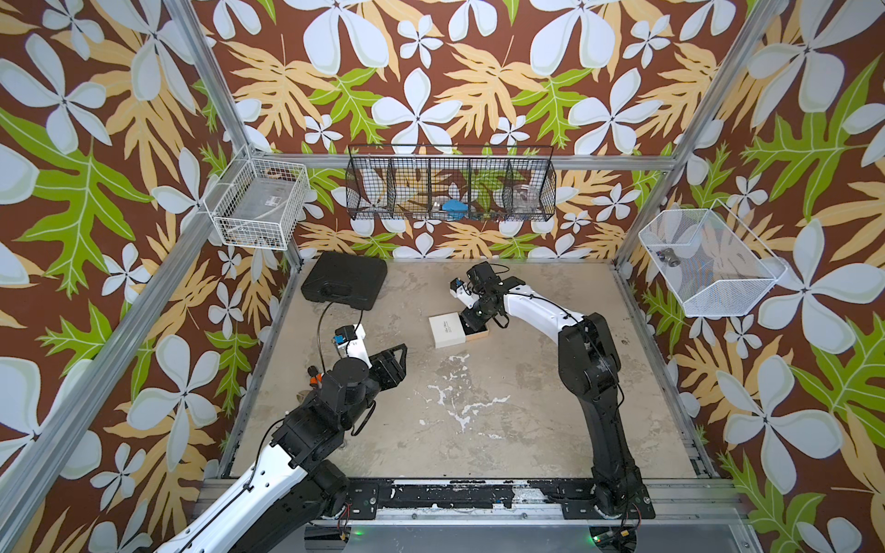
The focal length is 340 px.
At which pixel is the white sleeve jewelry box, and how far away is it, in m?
(447, 329), 1.007 m
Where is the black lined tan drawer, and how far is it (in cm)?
(482, 331), 100.8 cm
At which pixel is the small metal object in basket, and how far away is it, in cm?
(668, 255), 87.3 cm
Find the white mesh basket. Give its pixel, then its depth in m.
(712, 265), 0.834 m
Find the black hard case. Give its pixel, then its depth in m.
(344, 278), 1.125 m
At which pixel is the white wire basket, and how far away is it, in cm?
(258, 201), 86.8 cm
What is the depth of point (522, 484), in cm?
78.6
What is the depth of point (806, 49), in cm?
62.4
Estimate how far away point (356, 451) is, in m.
0.827
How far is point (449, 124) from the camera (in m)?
0.885
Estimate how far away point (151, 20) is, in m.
0.640
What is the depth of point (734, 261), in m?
0.769
